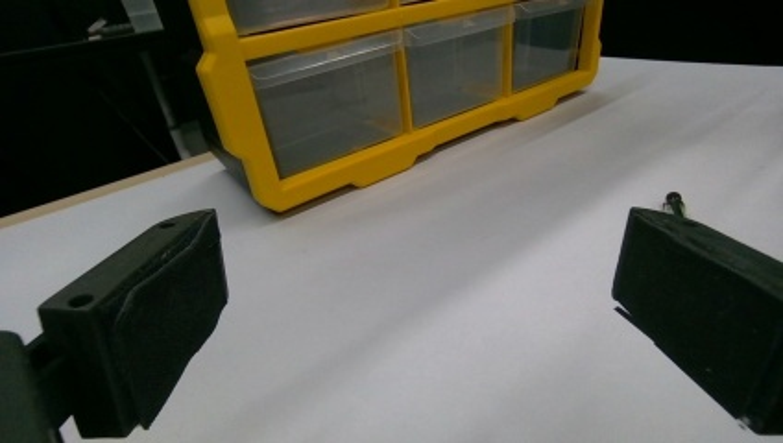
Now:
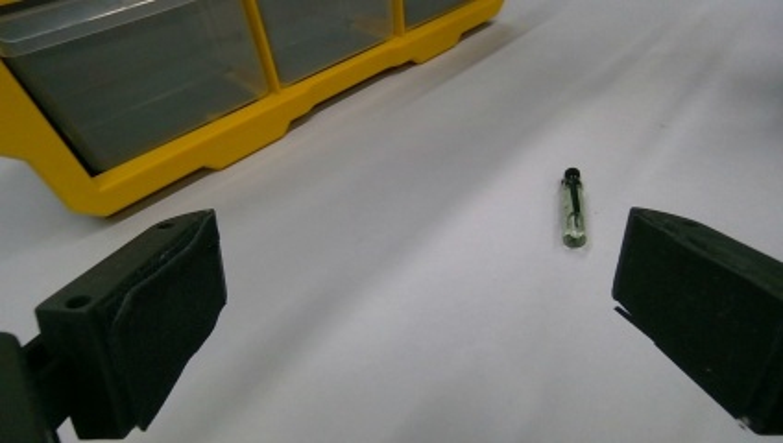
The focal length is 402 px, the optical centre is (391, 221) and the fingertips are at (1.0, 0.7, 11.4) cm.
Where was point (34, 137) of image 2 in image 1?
[255, 145]
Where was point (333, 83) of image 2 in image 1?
[452, 129]
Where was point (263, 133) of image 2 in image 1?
[396, 163]
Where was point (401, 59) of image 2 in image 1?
[507, 115]
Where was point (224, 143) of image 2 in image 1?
[368, 166]
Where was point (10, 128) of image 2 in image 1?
[245, 136]
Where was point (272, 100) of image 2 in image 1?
[405, 138]
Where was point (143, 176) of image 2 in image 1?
[311, 184]
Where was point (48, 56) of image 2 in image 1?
[274, 91]
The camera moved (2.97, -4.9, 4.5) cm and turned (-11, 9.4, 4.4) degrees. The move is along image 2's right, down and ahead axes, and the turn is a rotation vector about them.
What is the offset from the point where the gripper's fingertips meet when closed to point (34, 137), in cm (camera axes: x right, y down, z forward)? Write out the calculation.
Same point in image 1: (255, 145)
Lens distortion: small
With the camera's turn undone = (255, 145) rotated by (11, -9.4, -4.4) degrees = (156, 67)
Shift in x = 156 − 34 = 122 px
Pixels from centre = 156 − 391 = -235 px
Depth = (focal length × move right − pixels from centre × move ahead) / shift = (402 × 2.97 − (-235) × 4.5) / 122 = (1193.94 − (-1057.5)) / 122 = 2251.44 / 122 = 18.5 cm
Right of the camera ≈ -16.6 cm
Down from the camera ≈ -3.9 cm
From the fingertips = (right, down, depth) − fingertips = (-16.6, -3.9, 18.5) − (1.0, 0.7, 11.4) = (-17.6, -4.6, 7.1) cm
Would the fingertips close on that exact spot? no
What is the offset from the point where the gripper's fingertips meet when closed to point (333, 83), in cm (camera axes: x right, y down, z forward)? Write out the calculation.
Same point in image 1: (452, 129)
Lens distortion: small
With the camera's turn undone = (452, 129) rotated by (11, -9.4, -4.4) degrees = (377, 42)
Shift in x = 377 − 333 = 44 px
Pixels from centre = 377 − 391 = -14 px
Depth = (focal length × move right − pixels from centre × move ahead) / shift = (402 × 2.97 − (-14) × 4.5) / 44 = (1193.94 − (-63)) / 44 = 1256.94 / 44 = 28.6 cm
Right of the camera = (x − centre x) × depth / focal length = (333 − 391) × 28.6 / 402 = -4.1 cm
Down from the camera = (y − centre y) × depth / focal length = (83 − 221) × 28.6 / 402 = -9.8 cm
From the fingertips = (right, down, depth) − fingertips = (-4.1, -9.8, 28.6) − (1.0, 0.7, 11.4) = (-5.1, -10.5, 17.2) cm
Would the fingertips close on that exact spot? no
